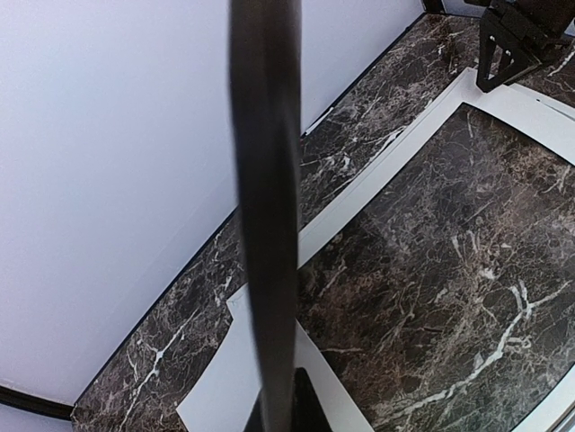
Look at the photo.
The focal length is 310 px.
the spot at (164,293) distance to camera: 49 centimeters
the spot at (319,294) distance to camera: 31 centimeters
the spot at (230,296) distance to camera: 38 centimeters
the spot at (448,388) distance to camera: 19 centimeters
